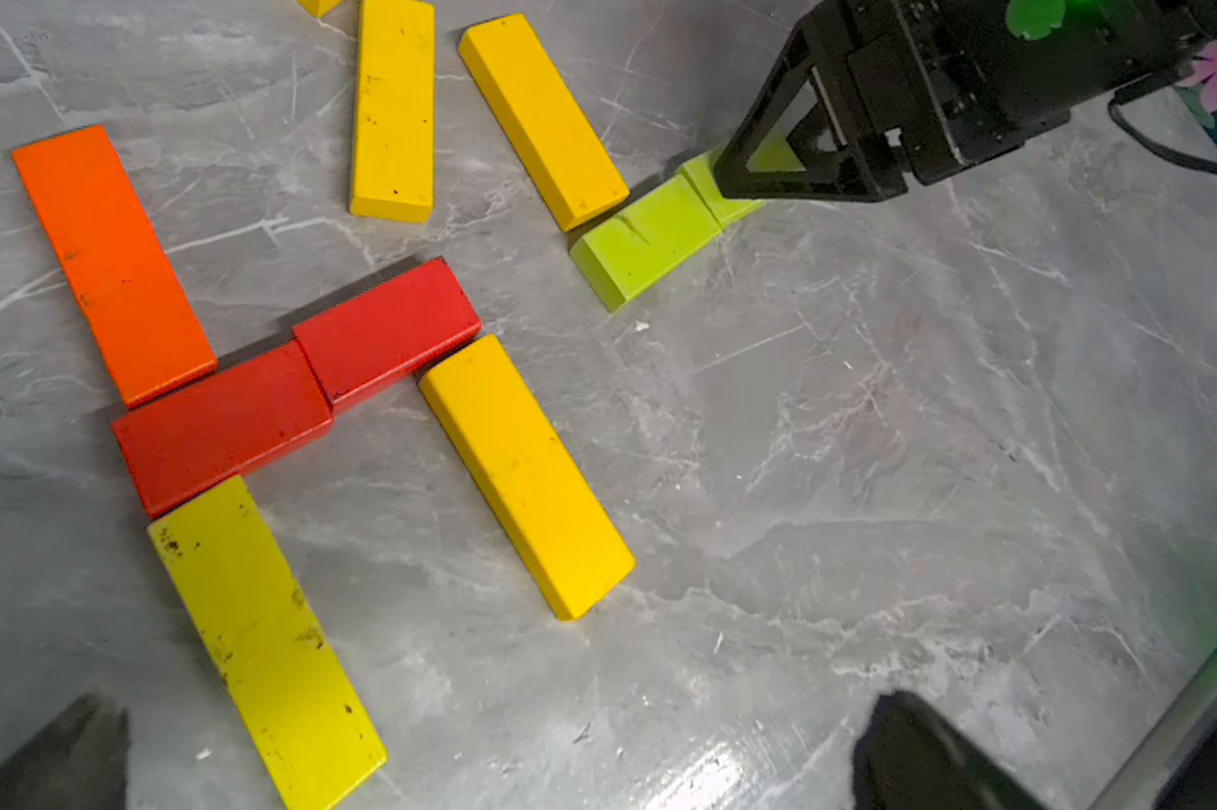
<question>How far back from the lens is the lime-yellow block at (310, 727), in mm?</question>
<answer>214 mm.</answer>
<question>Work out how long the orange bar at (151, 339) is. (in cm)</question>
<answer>9.0 cm end to end.</answer>
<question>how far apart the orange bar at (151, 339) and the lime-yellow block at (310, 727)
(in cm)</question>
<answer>About 11.8 cm, straight-line.</answer>
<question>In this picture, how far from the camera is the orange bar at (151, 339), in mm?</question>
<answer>About 238 mm.</answer>
